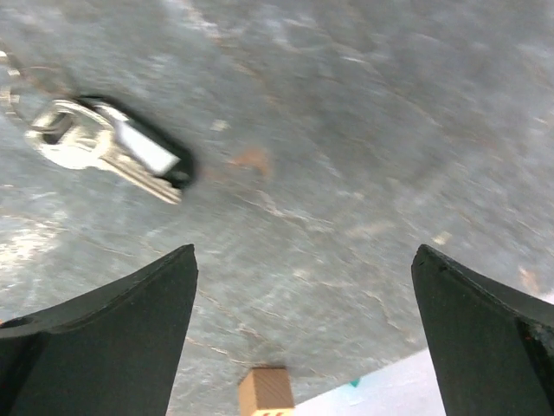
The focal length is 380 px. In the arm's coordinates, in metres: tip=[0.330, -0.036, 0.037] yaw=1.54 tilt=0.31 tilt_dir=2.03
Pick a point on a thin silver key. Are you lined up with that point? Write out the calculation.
Thin silver key: pixel (81, 146)
Where the gripper would land: (287, 204)
Offset right in the picture ≈ -0.070 m
Offset up in the picture ≈ 0.044 m
Picture right, in the arm's axes = (cos(yaw), sin(yaw)) = (cos(1.54), sin(1.54)) = (0.031, 1.000)
Picture up, in the arm's axes = (-sin(yaw), cos(yaw)) = (-1.000, 0.031)
Move = offset right · picture right + offset up · picture up = -0.070 · (0.031, 1.000) + 0.044 · (-1.000, 0.031) = (-0.046, -0.069) m
New position = tip + move = (0.330, -0.036) + (-0.046, -0.069) = (0.284, -0.105) m
Length of the move = √((-0.046)² + (-0.069)²) = 0.083 m
Lined up (within 0.02 m)? 0.083 ≥ 0.02, so no
